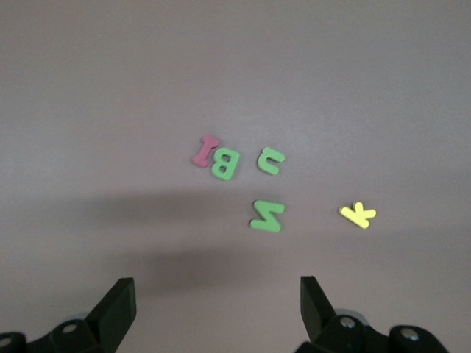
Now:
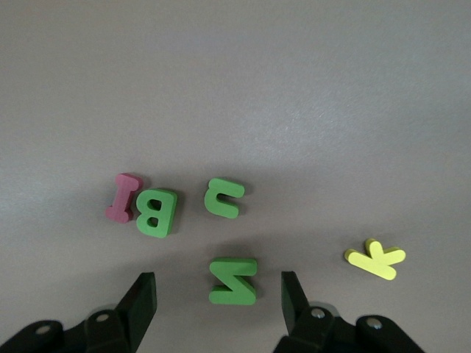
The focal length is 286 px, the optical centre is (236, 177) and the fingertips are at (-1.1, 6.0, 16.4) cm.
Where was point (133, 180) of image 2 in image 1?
[214, 140]
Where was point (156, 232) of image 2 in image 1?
[223, 176]
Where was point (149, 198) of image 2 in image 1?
[223, 153]
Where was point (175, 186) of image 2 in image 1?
[240, 148]
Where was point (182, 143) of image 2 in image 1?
[249, 121]
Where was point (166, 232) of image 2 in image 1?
[230, 176]
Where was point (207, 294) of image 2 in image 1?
[250, 221]
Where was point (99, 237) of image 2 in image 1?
[184, 174]
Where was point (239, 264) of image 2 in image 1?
[273, 204]
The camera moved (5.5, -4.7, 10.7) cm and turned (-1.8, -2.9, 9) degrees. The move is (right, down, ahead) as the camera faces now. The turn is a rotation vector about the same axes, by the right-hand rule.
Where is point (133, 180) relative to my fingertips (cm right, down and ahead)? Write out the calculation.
Match in image 1: (214, 140)
Lens distortion: small
Corrected for the turn = (214, 140) rotated by (1.8, 2.9, -9) degrees = (222, 134)
Parallax in x = 222 - 133 = 89 px
Pixels from centre = 222 - 236 = -14 px
Depth = (focal length × move right - pixels from centre × move ahead) / parallax = (286 × 5.5 - (-14) × 10.7) / 89 = (1573 - (-149.8)) / 89 = 1722.8 / 89 = 19.4 cm
Right of the camera = (x - centre x) × depth / focal length = (133 - 236) × 19.4 / 286 = -7.0 cm
Down from the camera = (y - centre y) × depth / focal length = (180 - 177) × 19.4 / 286 = 0.2 cm
Offset = (right, down, depth) - fingertips = (-7.0, 0.2, 19.4) - (-1.1, 6.0, 16.4) = (-5.9, -5.8, 3.0) cm
If I closed now, would that point be between the fingertips? no
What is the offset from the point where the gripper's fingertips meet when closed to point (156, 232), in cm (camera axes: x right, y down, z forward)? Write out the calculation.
Match in image 1: (223, 176)
Lens distortion: small
Corrected for the turn = (223, 176) rotated by (1.8, 2.9, -9) degrees = (237, 168)
Parallax in x = 237 - 156 = 81 px
Pixels from centre = 237 - 236 = 1 px
Depth = (focal length × move right - pixels from centre × move ahead) / parallax = (286 × 5.5 - 1 × 10.7) / 81 = (1573 - 10.7) / 81 = 1562.3 / 81 = 19.3 cm
Right of the camera = (x - centre x) × depth / focal length = (156 - 236) × 19.3 / 286 = -5.4 cm
Down from the camera = (y - centre y) × depth / focal length = (232 - 177) × 19.3 / 286 = 3.7 cm
Offset = (right, down, depth) - fingertips = (-5.4, 3.7, 19.3) - (-1.1, 6.0, 16.4) = (-4.3, -2.3, 2.9) cm
If I closed now, would that point be between the fingertips? no
